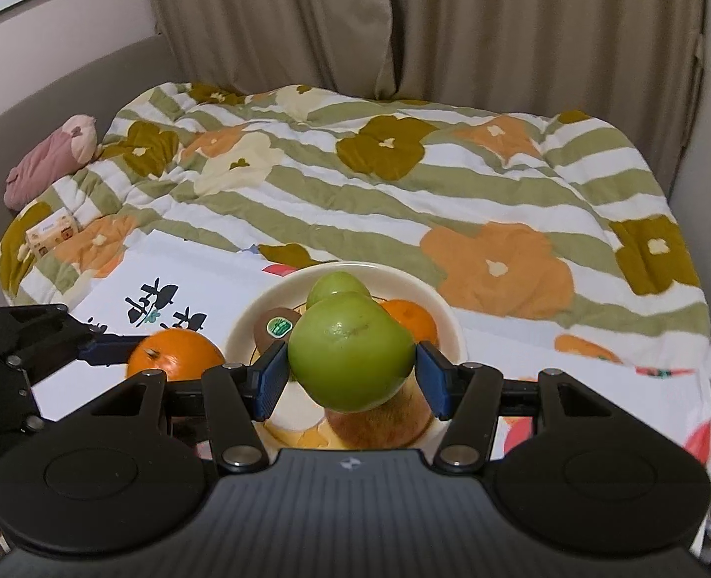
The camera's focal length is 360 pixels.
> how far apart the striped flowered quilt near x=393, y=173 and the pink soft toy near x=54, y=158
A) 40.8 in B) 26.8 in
A
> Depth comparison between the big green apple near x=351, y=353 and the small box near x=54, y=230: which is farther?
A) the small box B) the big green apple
A
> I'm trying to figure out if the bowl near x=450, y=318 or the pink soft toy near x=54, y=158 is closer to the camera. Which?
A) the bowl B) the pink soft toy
A
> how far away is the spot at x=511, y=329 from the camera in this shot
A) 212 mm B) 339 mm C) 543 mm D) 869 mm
B
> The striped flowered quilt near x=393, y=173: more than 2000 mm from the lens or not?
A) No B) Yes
A
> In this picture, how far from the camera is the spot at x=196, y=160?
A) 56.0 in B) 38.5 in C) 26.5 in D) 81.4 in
B
